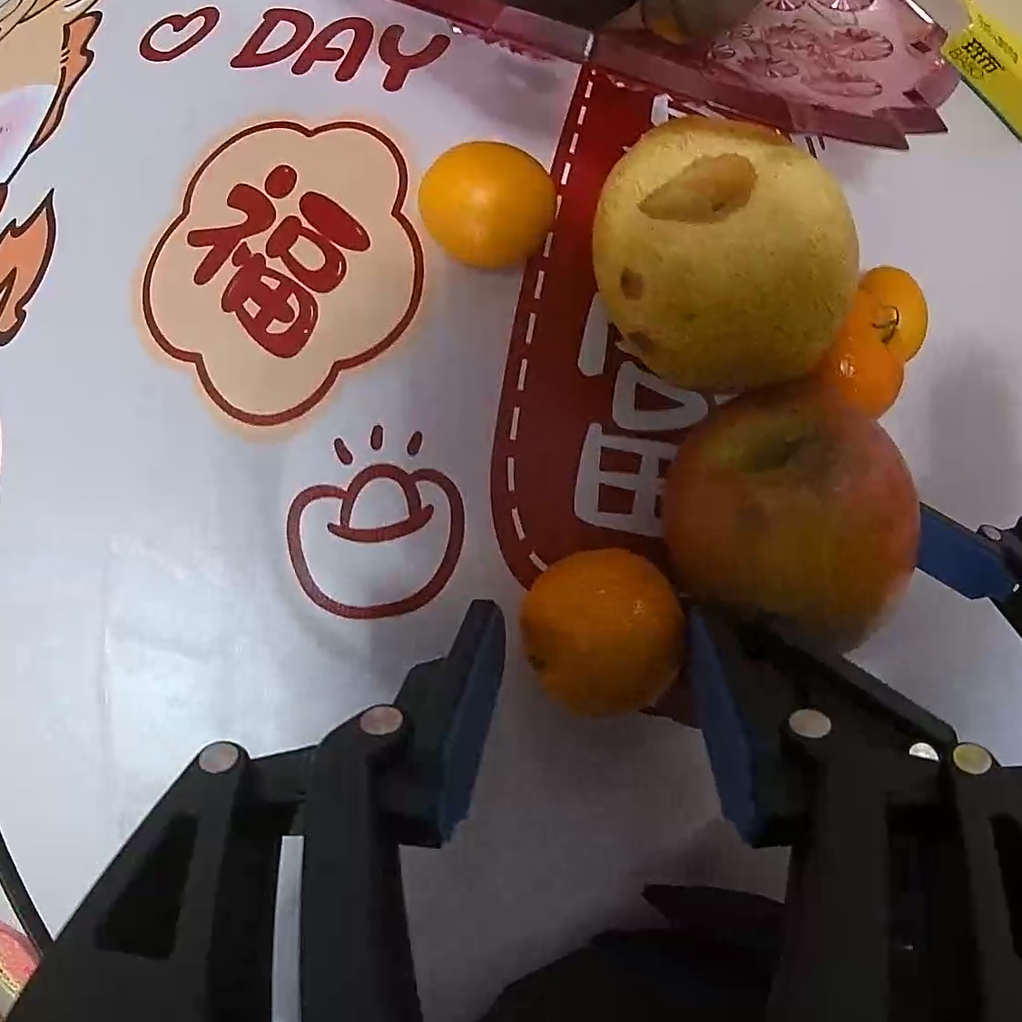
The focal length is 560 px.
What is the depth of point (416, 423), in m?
0.137
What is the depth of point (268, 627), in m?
0.121
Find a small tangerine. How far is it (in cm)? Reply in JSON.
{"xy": [602, 629], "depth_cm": 11.3}
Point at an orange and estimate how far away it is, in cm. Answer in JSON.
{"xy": [486, 201], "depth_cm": 11.9}
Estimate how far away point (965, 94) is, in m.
0.271
